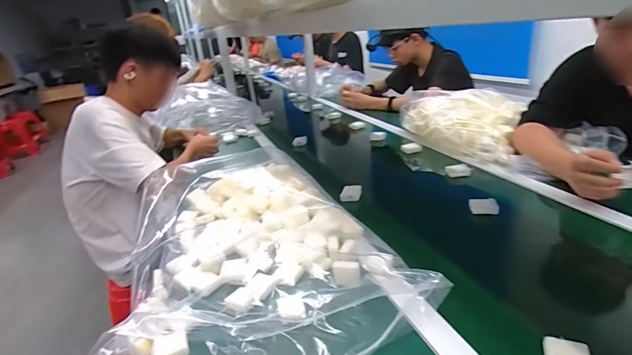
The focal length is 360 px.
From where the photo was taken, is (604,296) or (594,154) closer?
(594,154)

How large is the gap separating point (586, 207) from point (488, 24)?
167.0 cm

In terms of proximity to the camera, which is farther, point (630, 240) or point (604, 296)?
point (604, 296)

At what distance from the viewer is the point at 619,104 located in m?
0.907

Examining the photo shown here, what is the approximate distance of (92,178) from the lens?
1244 mm

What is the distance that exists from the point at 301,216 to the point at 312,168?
1372mm

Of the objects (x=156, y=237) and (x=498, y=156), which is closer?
(x=156, y=237)

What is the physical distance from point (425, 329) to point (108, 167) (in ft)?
3.755

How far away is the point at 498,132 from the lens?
1.043 metres

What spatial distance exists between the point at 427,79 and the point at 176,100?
161.7 cm

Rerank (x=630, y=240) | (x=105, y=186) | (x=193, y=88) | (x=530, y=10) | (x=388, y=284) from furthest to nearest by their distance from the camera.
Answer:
(x=193, y=88)
(x=530, y=10)
(x=105, y=186)
(x=630, y=240)
(x=388, y=284)

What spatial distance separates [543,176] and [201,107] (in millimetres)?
1890

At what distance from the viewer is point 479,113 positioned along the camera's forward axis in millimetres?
1105

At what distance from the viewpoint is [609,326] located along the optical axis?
1.460 metres

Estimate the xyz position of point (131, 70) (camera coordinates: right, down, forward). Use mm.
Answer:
(-638, -372, 1244)

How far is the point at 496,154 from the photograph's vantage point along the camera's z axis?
95.6 centimetres

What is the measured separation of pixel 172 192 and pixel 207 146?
49.0 cm

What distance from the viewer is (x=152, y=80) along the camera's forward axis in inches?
49.89

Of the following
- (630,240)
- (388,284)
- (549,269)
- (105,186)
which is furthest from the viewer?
(105,186)

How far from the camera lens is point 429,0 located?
1920mm

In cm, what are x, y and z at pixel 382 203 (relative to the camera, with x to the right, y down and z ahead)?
(37.7, 14.9, 203.0)

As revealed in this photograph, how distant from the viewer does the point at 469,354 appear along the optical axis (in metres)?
0.428

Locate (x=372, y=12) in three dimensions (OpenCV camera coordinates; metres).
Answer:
(0.303, -0.889, 1.937)
